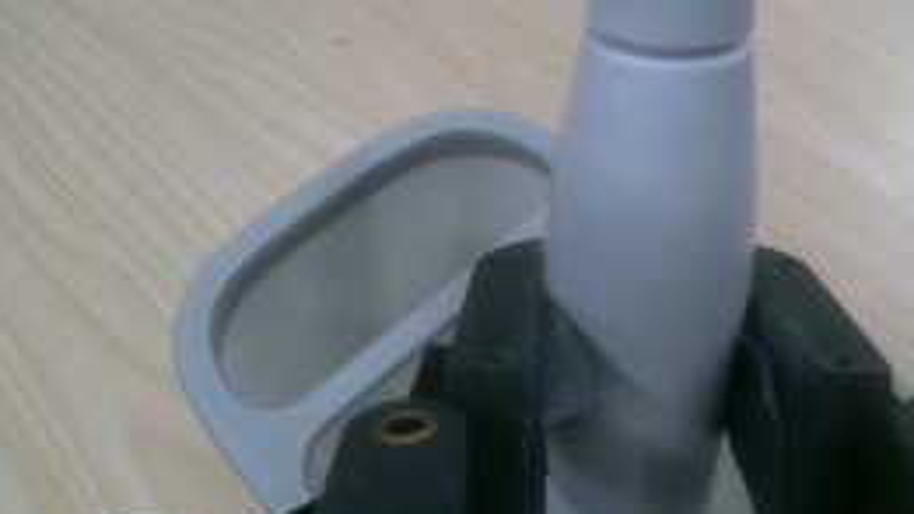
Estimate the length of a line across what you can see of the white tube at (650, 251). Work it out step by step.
True size ≈ 2.3 cm
Opposite edges: (547, 249), (750, 253)
Apparent size = √((750 - 547)² + (253 - 249)²) = 203 px
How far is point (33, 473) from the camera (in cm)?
22.2
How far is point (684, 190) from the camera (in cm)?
7.9
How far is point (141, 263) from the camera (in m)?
0.26
